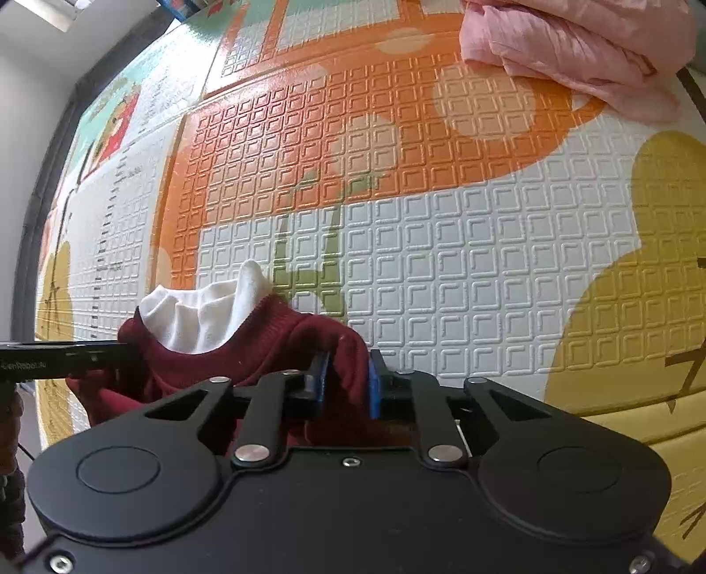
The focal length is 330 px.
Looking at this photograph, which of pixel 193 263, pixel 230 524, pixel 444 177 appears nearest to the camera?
pixel 230 524

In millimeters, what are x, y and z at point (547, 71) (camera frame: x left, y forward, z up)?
(-123, 150, 132)

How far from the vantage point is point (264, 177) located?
221mm

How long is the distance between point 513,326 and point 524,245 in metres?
0.04

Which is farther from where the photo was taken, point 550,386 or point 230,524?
point 550,386

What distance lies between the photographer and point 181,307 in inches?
7.88

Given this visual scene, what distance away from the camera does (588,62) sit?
127mm

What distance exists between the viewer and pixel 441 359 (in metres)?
0.16

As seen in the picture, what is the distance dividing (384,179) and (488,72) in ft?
0.36

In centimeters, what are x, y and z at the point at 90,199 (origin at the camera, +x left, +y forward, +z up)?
(36.6, 34.5, 11.5)

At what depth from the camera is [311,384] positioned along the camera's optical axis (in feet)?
0.32

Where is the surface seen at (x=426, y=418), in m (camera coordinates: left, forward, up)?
(-0.017, 0.069, -0.031)

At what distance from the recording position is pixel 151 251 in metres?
0.26

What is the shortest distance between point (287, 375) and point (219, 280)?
5.83 inches

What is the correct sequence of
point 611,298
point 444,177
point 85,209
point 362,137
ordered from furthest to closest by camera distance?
point 85,209
point 362,137
point 444,177
point 611,298

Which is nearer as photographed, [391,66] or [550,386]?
[550,386]

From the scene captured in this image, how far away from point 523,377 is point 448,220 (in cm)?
9.1

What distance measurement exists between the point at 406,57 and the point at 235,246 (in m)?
0.19

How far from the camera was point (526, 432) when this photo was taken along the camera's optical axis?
0.06 metres

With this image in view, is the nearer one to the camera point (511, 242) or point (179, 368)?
point (511, 242)

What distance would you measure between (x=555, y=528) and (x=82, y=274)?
467 mm

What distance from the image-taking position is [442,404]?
77mm

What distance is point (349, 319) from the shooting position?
0.18 meters
